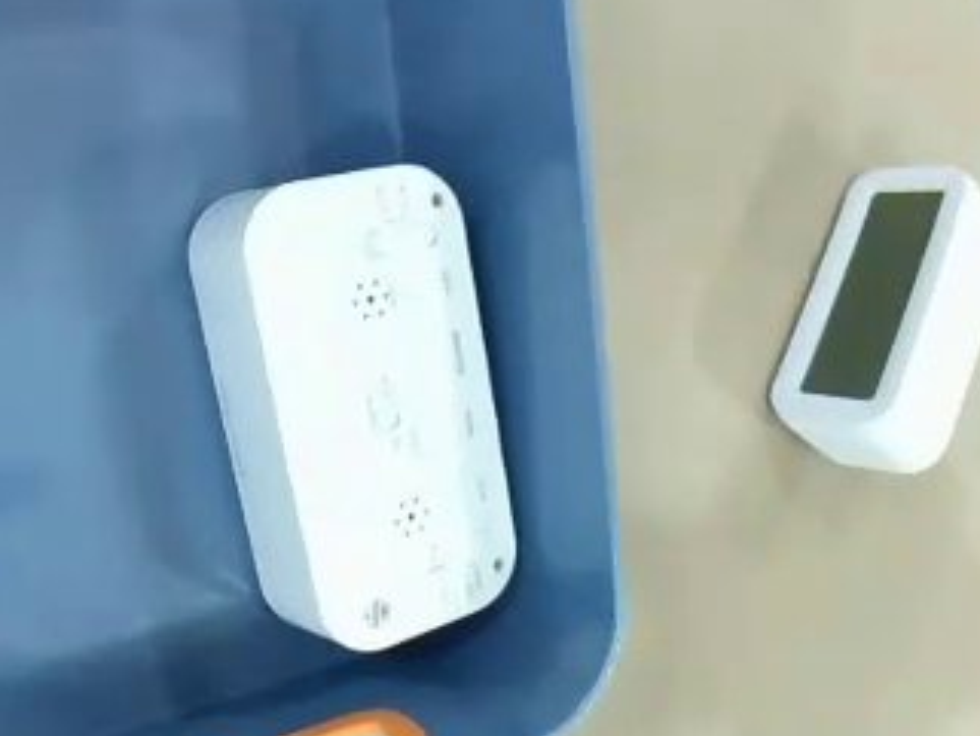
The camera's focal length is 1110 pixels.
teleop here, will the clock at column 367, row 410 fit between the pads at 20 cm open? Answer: yep
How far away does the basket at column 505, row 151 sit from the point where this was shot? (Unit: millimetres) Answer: 317 mm
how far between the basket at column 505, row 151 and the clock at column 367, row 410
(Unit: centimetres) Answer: 8.8 cm
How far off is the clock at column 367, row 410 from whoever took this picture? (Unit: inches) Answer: 12.3 in
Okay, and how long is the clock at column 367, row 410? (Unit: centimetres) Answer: 13.7 cm
